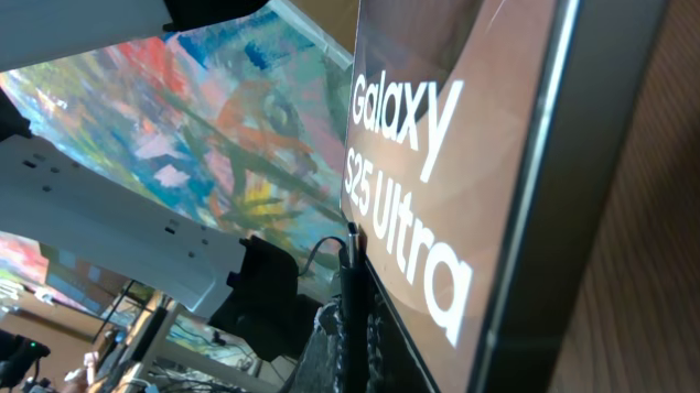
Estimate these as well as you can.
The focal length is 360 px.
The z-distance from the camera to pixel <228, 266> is 12.5 inches.
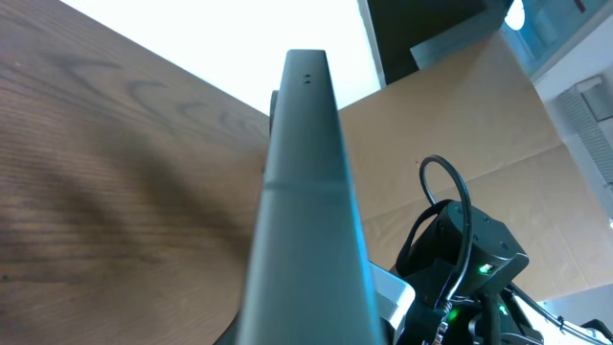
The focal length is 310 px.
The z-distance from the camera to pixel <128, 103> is 17.1 inches.
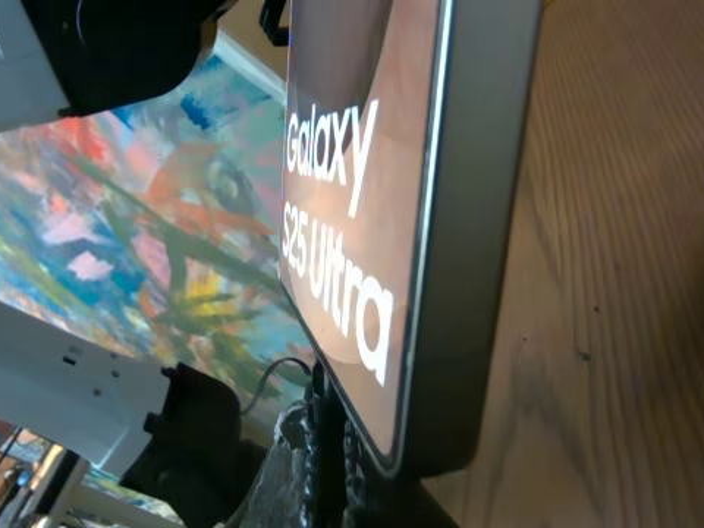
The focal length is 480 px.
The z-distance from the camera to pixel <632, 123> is 14.5 inches.
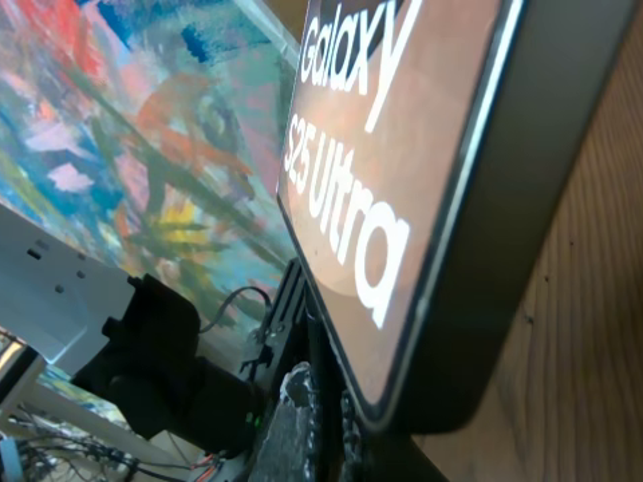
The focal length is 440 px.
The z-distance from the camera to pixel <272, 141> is 34.8 inches.
